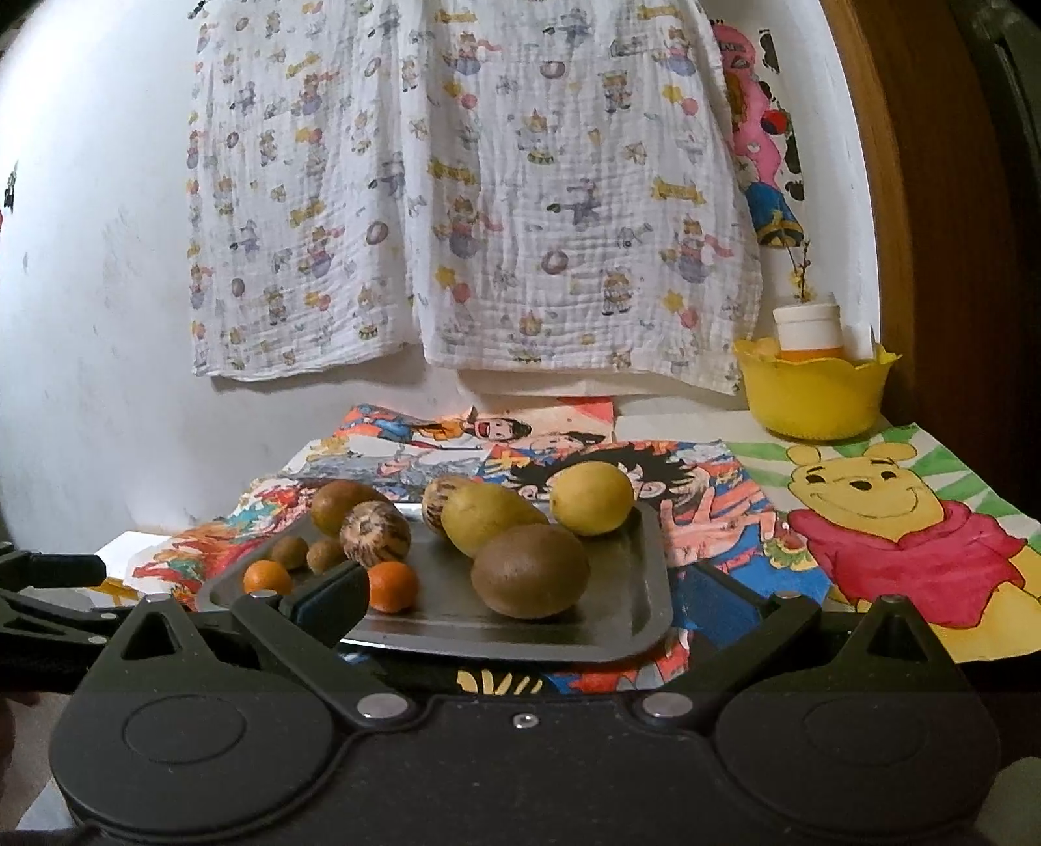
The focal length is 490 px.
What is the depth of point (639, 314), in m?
0.61
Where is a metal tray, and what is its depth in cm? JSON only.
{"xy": [623, 612], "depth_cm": 25.8}
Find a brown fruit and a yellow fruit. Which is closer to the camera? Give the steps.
Brown fruit: at (533, 571), depth ≈ 24.4 cm
Yellow fruit: at (591, 494), depth ≈ 33.8 cm
Depths: 24.4 < 33.8
Answer: brown fruit
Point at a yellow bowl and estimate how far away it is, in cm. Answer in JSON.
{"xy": [822, 397], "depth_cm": 44.0}
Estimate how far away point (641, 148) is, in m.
0.54
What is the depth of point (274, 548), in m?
0.33
